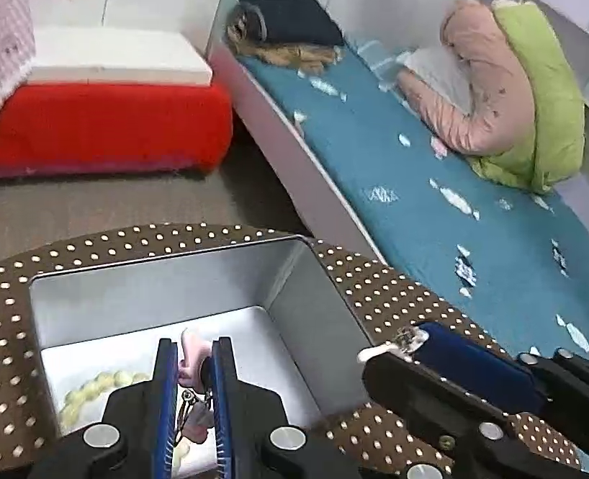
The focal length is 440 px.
Tell me: the point at (x=242, y=10) or the pink charm located at (x=194, y=352), which is nearer the camera? Answer in a sentence.
Checking the point at (x=242, y=10) against the pink charm located at (x=194, y=352), the one with less depth is the pink charm located at (x=194, y=352).
How long would a straight line from the pink charm located at (x=194, y=352) to the point at (x=32, y=223) be (centimetres)? Answer in a sentence.
The vector from the pink charm located at (x=194, y=352) to the point at (x=32, y=223) has a length of 116.3 centimeters.
Depth to the point at (x=486, y=115), please. (in centimetres) Answer in a sentence.
The point at (x=486, y=115) is at a depth of 128.4 centimeters.
Quick check: how far is the point at (x=382, y=154) from the point at (x=172, y=181) (centimetres)? Answer in a sentence.
A straight line from the point at (x=382, y=154) to the point at (x=172, y=181) would be 68.1 centimeters long.
What is the true 3D distance from the point at (x=258, y=30) to the point at (x=486, y=115) (centimetres)? Answer in a sentence.
Measured point to point, the point at (x=258, y=30) and the point at (x=486, y=115) are 74.7 centimeters apart.
The point at (x=172, y=181) vs the point at (x=32, y=223): how much deeper into the scene is the first (centimetres)? Answer in a sentence.
The extra depth of the point at (x=172, y=181) over the point at (x=32, y=223) is 33.9 centimeters.
Between the point at (x=456, y=266) and the point at (x=258, y=30), how much farther out is the latter (centimetres)? Answer in a sentence.
Relative to the camera, the point at (x=258, y=30) is deeper than the point at (x=456, y=266) by 27.9 centimeters.
Let me know whether the point at (x=382, y=154) is farther from the camera than 160 centimeters. Return a boolean.
false
